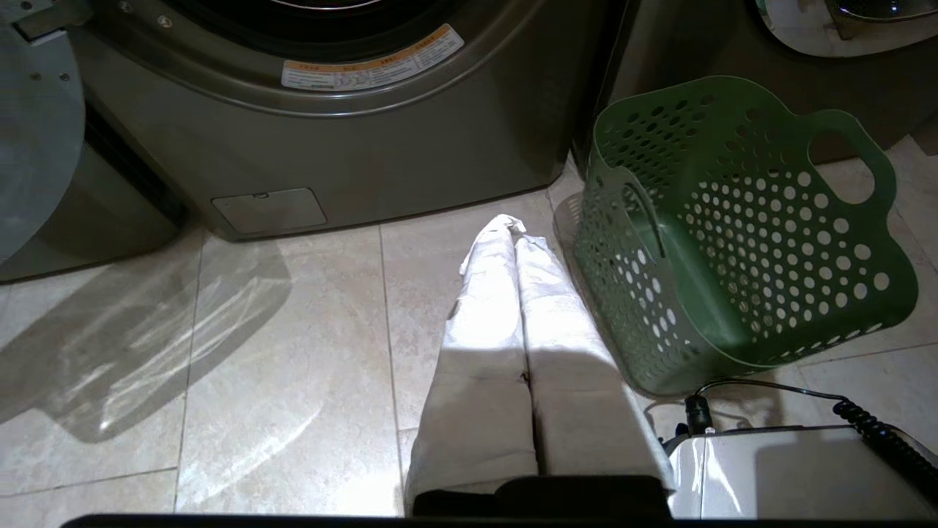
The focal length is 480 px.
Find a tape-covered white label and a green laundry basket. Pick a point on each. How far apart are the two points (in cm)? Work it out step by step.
Tape-covered white label: at (360, 75), depth ≈ 64.0 cm
Green laundry basket: at (747, 270), depth ≈ 75.9 cm
Gap in the image plane ≈ 64.7 cm
Depth gap = 75.9 - 64.0 = 11.9 cm
Distance = √(gap in the image plane² + depth gap²) = √(64.7² + 11.9²) = 65.8 cm
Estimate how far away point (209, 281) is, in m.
0.864
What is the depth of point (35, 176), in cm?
50.3
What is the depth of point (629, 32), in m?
0.656
